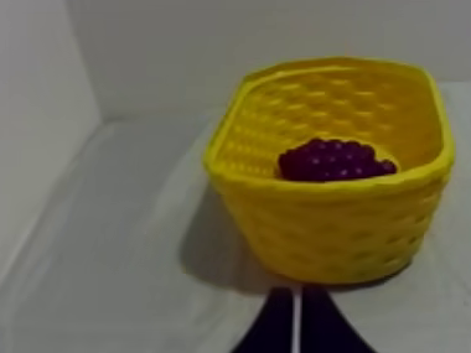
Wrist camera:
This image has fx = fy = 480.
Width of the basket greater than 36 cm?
No.
